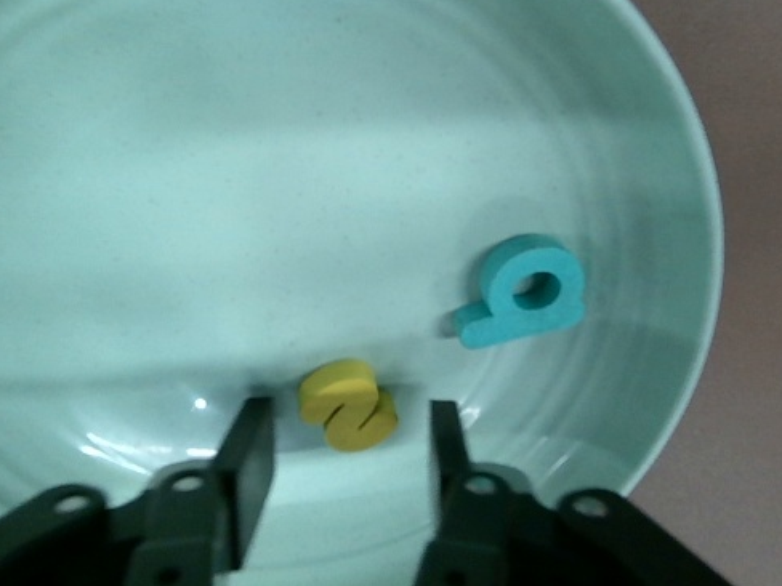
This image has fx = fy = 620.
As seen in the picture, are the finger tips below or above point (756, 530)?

above

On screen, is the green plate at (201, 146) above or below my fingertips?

above

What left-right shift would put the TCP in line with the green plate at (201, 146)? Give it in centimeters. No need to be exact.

3 cm to the left

